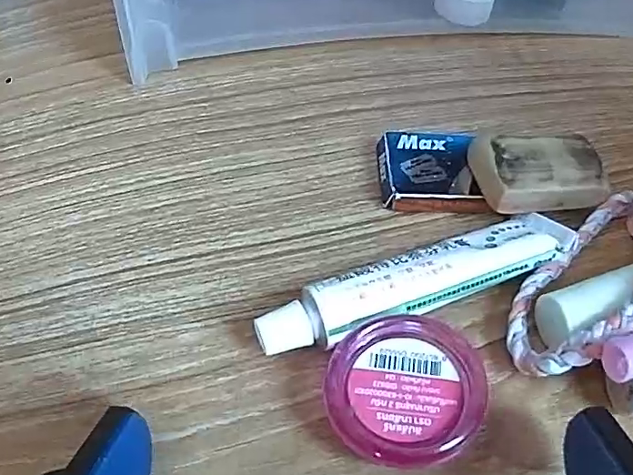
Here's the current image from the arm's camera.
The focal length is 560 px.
<question>Calling sorted(objects, key=lambda o: o.y) on pixel coordinates with y pointing down, which is first, the white tube or the eraser?</question>
<answer>the eraser</answer>
<question>If the gripper were lined up over the eraser but meant to reach the round pink jar, which way should it shift in the image, right or left?</question>
<answer>left</answer>
<question>Pulling a blind down over this picture from the top, which disappears first: the eraser or the white tube?</question>
<answer>the eraser</answer>
